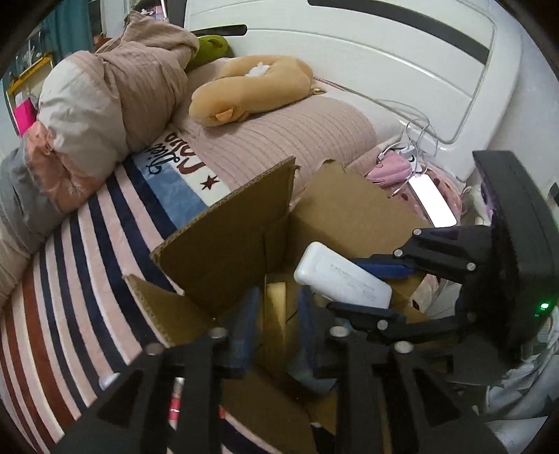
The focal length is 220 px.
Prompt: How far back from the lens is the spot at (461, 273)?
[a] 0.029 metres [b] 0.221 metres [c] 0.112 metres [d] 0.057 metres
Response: c

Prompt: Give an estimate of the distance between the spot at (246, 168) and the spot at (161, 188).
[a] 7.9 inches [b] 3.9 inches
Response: a

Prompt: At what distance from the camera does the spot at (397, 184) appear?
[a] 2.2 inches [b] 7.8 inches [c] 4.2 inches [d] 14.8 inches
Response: d

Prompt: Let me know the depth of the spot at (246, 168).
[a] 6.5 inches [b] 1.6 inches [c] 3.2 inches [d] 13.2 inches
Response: d

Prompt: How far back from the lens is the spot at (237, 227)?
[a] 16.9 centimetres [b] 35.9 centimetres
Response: a

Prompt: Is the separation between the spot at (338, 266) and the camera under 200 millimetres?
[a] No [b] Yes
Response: b

